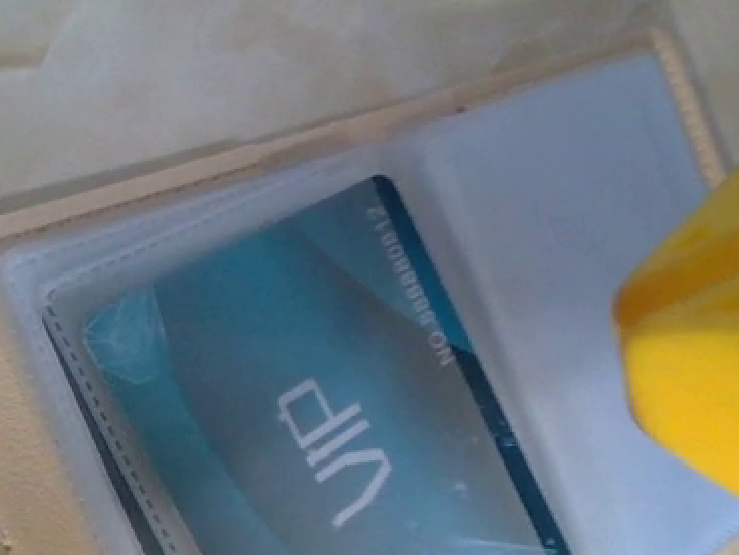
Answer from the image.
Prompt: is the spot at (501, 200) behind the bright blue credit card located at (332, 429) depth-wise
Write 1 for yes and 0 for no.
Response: 1

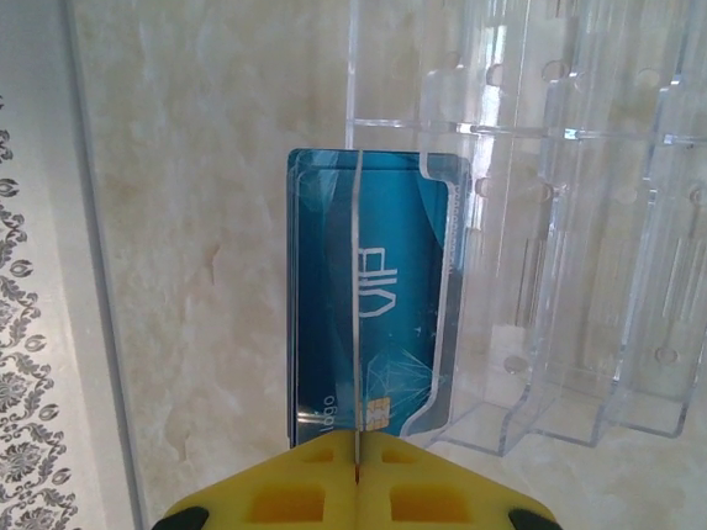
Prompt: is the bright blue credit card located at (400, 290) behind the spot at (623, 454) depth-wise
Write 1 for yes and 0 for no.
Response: 0

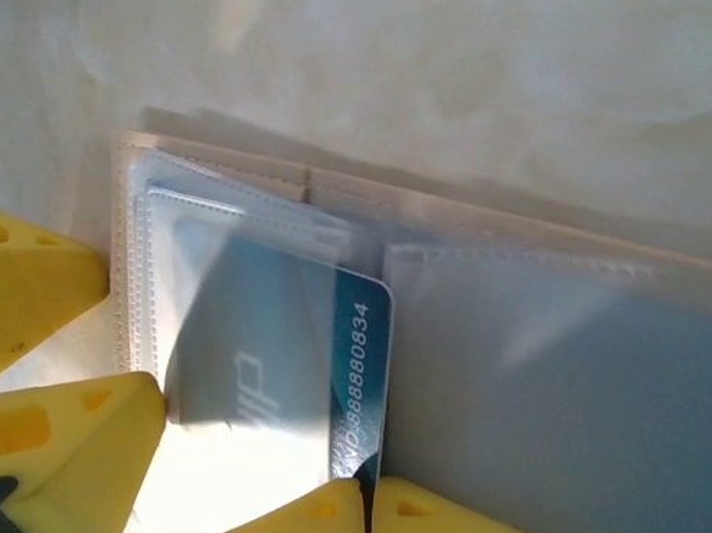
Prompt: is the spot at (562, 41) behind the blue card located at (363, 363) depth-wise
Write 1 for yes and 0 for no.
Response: 0

